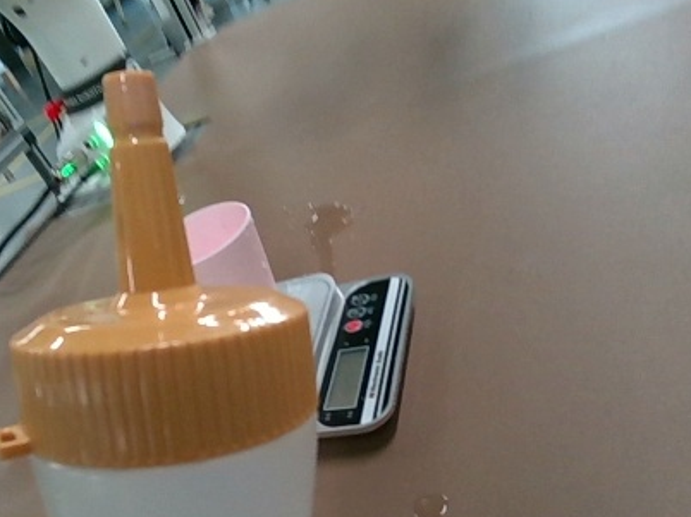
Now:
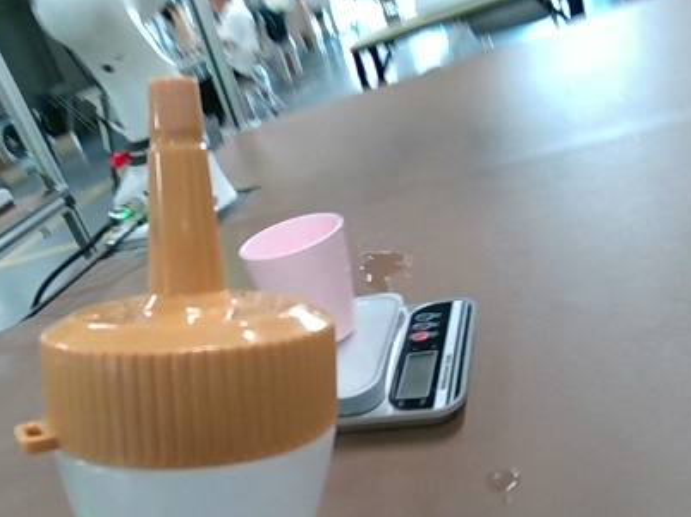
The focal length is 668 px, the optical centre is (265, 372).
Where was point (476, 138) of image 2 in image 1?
[434, 45]
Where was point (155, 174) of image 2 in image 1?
moved
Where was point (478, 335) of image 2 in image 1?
[416, 320]
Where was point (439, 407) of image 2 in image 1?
[366, 422]
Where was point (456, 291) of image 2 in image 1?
[399, 259]
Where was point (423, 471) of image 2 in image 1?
[351, 494]
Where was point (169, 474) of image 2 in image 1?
moved
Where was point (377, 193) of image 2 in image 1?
[327, 124]
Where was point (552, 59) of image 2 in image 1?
out of view
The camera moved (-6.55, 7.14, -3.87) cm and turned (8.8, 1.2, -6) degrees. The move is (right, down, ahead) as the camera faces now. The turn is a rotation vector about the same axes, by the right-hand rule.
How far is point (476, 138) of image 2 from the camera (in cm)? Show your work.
Same point in image 1: (434, 45)
Lens distortion: small
Without the rotation = (434, 45) rotated by (-8.8, -1.2, 6) degrees = (436, 182)
Disparity in y = 182 - 138 = 44 px
Pixels from centre = 182 - 372 = -190 px
Depth = (focal length × move down - pixels from centre × move ahead) / disparity = (668 × 7.14 - (-190) × (-3.87)) / 44 = (4769.52 - 735.3) / 44 = 4034.22 / 44 = 91.7 cm
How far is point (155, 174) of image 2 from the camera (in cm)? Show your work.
Same point in image 1: it moved, so can't triangulate
Depth ≈ 11.2 cm
